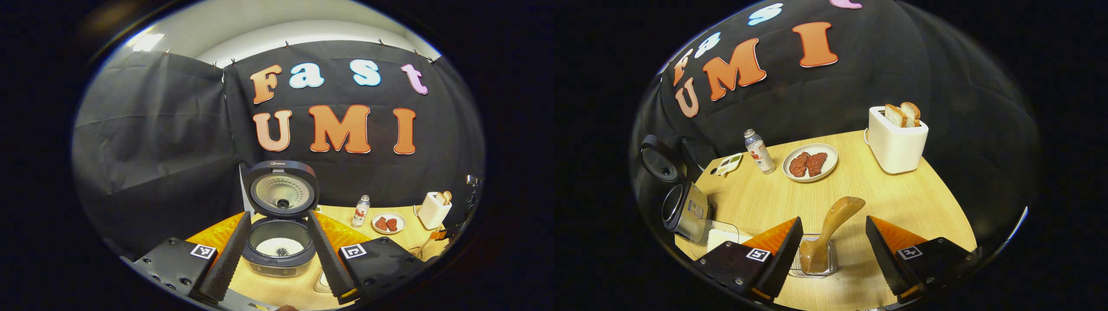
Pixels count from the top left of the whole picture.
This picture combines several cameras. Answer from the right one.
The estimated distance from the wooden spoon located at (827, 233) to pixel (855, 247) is 14.7 cm.
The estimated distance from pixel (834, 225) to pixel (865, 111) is 59.3 cm.
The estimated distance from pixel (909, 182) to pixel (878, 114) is 23.3 cm.
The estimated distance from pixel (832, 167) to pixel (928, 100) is 65.4 cm.
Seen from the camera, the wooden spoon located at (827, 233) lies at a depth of 14.1 cm.
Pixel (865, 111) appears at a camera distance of 60.2 cm.
